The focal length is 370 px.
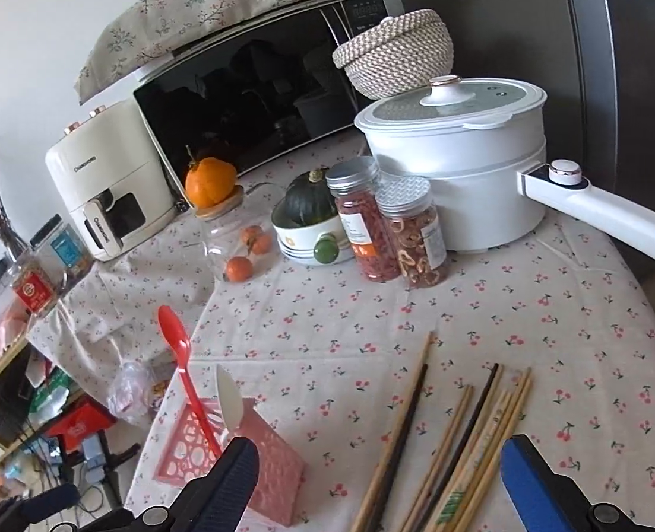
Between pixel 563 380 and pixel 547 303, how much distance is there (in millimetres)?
96

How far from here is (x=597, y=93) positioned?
39.2 centimetres

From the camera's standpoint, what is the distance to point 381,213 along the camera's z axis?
0.370 metres

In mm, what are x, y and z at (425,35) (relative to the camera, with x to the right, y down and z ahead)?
(111, -314, 405)

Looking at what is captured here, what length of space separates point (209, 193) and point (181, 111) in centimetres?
18.2

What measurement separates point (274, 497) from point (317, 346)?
18.5cm

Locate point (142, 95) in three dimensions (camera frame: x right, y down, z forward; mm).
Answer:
(-310, -296, 506)

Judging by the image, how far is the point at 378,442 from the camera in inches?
11.13

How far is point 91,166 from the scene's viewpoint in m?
0.578

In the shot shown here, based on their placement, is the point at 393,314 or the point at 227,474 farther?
the point at 393,314

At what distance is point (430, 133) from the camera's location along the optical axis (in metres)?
0.335

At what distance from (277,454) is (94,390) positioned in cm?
77.4

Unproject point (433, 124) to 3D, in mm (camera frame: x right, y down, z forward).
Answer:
(96, -142, 328)

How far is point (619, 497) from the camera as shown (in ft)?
0.515

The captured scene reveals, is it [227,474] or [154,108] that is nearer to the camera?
[227,474]

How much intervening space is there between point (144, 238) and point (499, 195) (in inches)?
25.06

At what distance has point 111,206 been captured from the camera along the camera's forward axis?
0.621 m

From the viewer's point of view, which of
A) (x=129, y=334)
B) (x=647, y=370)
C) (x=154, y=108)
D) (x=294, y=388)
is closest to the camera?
(x=647, y=370)

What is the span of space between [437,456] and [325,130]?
0.563 metres

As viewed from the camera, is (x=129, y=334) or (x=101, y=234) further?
(x=129, y=334)

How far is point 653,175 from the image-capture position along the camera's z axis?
44.3cm

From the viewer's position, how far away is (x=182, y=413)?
10.31 inches

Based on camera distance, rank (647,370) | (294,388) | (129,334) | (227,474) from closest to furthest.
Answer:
1. (227,474)
2. (647,370)
3. (294,388)
4. (129,334)
